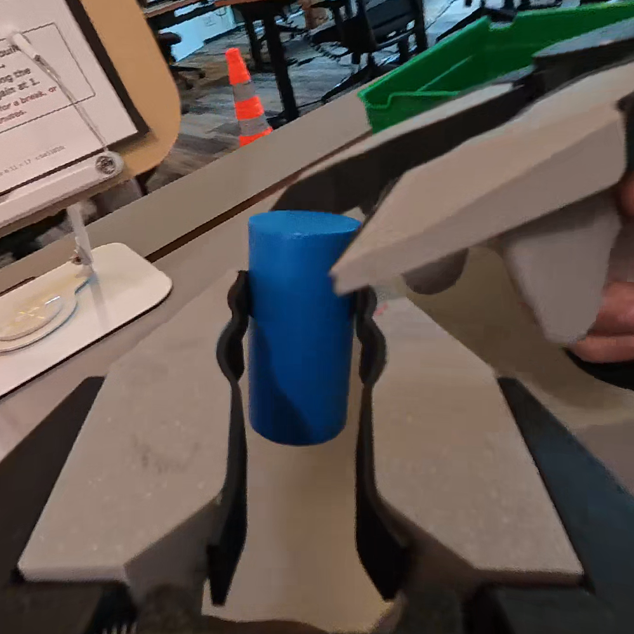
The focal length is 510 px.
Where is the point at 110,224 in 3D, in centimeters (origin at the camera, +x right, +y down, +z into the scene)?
(-24.3, -10.8, 59.2)

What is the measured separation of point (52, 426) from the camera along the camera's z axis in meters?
0.082

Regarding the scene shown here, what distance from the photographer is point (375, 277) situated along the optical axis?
0.351 feet

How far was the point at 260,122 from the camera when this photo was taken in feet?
6.304

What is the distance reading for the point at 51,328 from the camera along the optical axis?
16.39 inches

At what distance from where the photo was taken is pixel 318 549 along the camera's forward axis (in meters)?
0.227

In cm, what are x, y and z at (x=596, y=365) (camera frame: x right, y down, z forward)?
(10.7, 1.9, 20.0)

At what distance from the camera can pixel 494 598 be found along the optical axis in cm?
6.1

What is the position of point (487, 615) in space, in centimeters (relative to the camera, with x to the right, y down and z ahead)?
(2.0, 3.6, 6.2)

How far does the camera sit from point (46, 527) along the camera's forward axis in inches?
2.62

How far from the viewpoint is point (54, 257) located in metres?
0.554

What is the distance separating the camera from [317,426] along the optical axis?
0.459 ft
